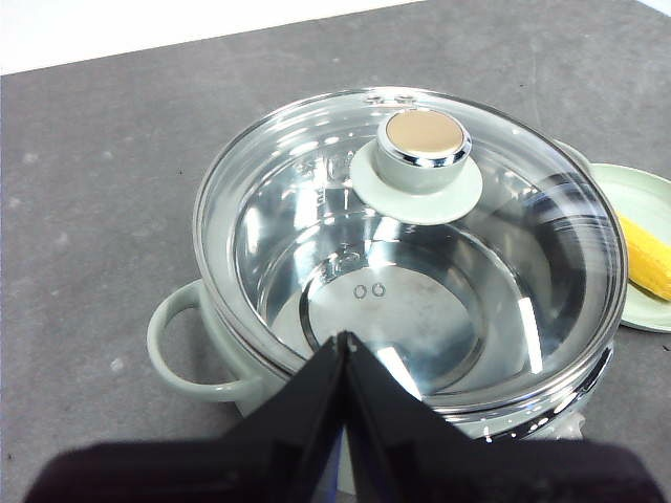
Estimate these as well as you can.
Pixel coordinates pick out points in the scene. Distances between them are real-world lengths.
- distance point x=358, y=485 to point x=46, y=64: 74 cm.
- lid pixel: x=418, y=156
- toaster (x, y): Not in view.
